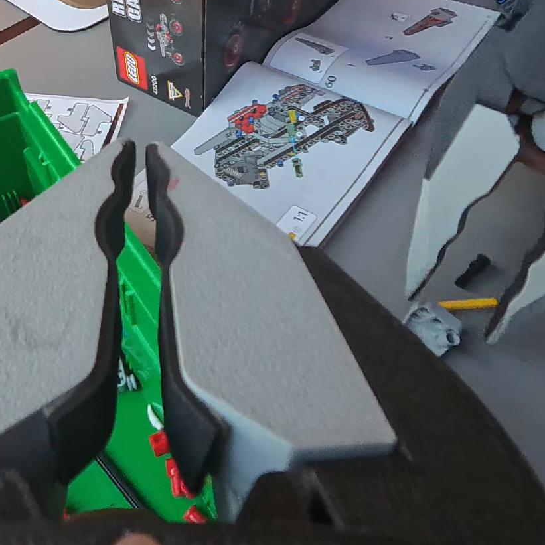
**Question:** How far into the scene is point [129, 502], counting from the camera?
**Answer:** 9.6 in

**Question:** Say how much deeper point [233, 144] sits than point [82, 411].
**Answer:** 11.9 in

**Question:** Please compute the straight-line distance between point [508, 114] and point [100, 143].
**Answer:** 10.0 in

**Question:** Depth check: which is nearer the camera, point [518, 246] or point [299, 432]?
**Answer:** point [299, 432]

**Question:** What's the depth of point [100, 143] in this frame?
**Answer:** 14.6 in

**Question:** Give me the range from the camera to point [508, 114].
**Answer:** 10.6 in

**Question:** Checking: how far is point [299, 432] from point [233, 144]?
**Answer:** 12.7 in

